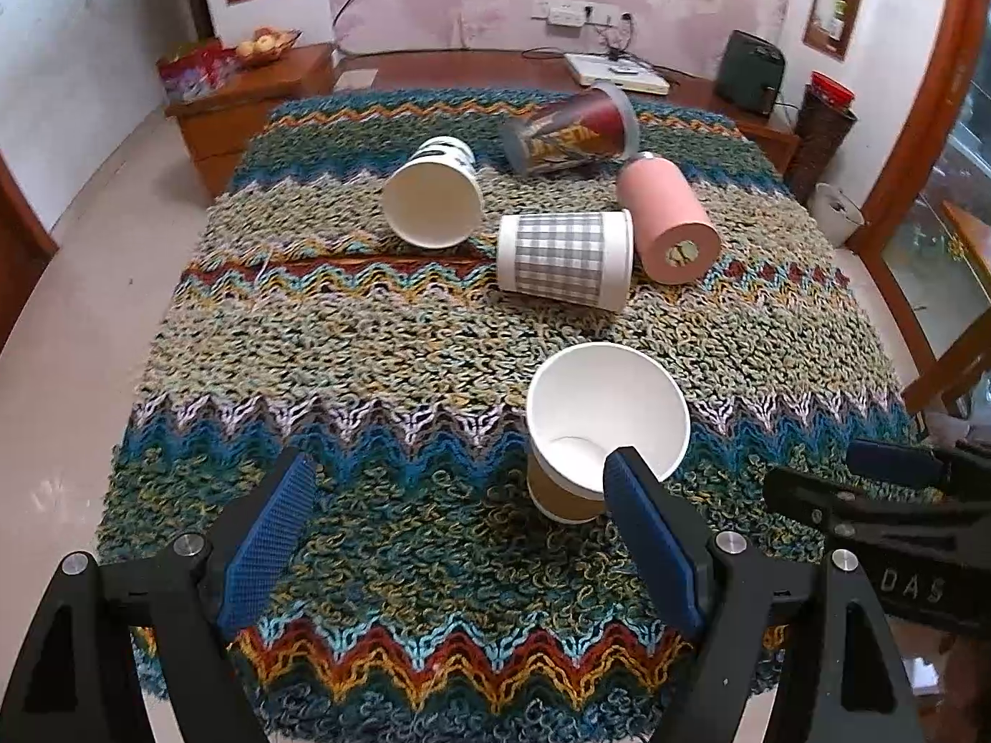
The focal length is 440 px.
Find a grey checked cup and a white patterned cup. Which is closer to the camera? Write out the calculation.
Grey checked cup: pixel (565, 270), depth ~ 26.5 cm
White patterned cup: pixel (432, 192), depth ~ 30.0 cm
Depths: 26.5 < 30.0
Closer: grey checked cup
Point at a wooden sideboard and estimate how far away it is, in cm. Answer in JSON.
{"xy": [253, 81], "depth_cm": 106.6}
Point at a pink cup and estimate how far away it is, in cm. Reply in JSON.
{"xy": [669, 220], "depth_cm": 27.6}
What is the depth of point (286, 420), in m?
0.260
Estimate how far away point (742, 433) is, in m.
0.245
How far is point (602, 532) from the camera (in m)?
0.216
